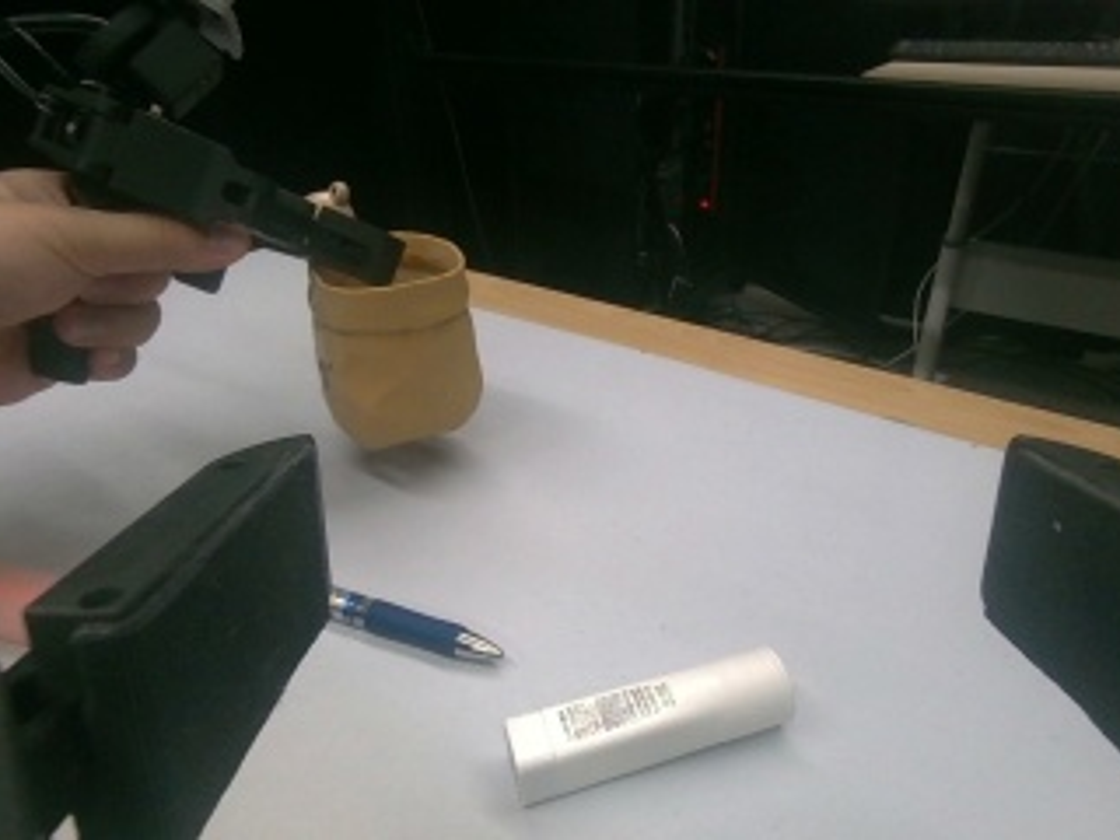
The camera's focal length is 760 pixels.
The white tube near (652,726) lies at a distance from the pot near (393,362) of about 18.6 cm.
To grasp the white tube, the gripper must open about 2.3 cm.
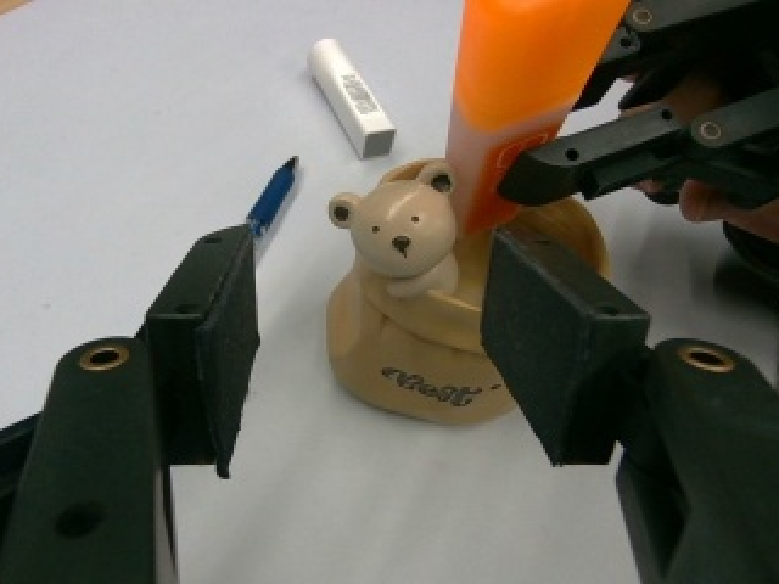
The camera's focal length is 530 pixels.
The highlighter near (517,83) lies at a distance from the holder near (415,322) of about 7.3 cm.
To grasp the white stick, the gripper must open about 2.4 cm.
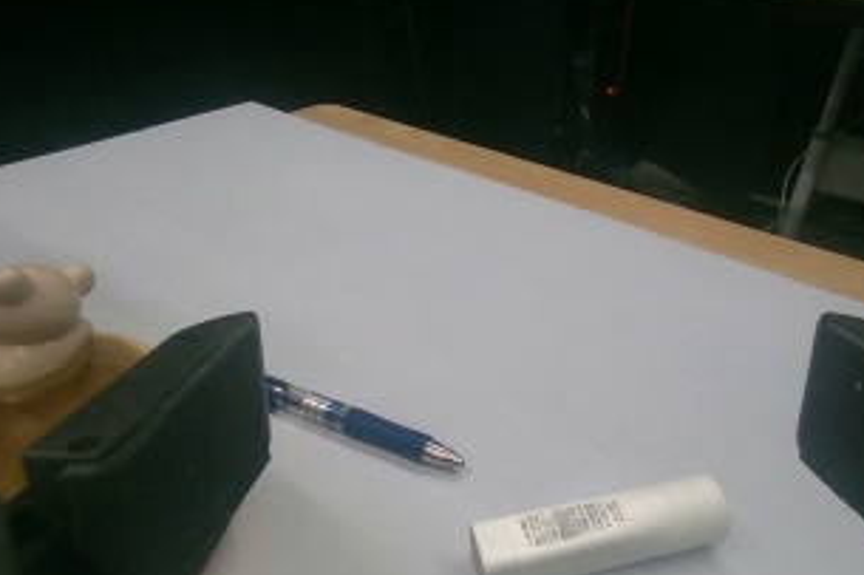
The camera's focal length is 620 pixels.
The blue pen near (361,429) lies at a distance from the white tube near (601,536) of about 10.8 cm.
